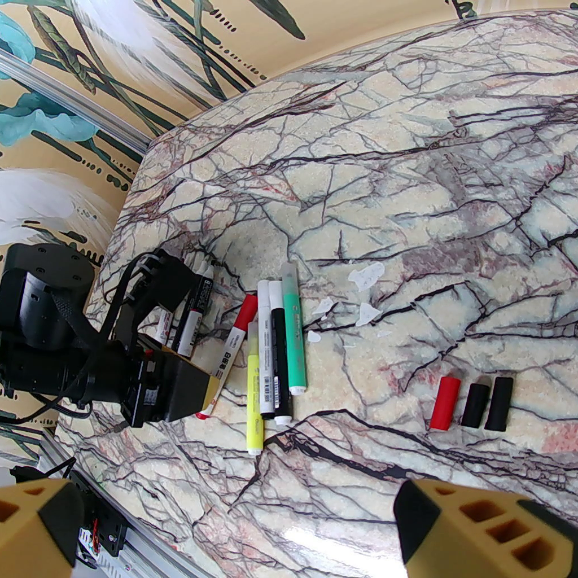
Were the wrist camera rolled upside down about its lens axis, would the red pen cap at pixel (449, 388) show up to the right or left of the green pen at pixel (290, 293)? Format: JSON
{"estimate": "left"}

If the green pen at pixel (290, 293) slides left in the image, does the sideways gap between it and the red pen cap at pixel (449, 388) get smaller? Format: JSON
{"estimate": "no"}

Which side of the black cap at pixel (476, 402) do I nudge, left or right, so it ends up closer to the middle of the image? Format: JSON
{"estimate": "right"}

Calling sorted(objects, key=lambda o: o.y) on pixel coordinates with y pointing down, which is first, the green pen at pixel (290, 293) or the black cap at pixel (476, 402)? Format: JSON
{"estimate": "the green pen"}

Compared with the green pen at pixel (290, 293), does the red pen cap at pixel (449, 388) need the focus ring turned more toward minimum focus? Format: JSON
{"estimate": "yes"}

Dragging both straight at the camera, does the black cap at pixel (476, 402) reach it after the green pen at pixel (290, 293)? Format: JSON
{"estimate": "no"}

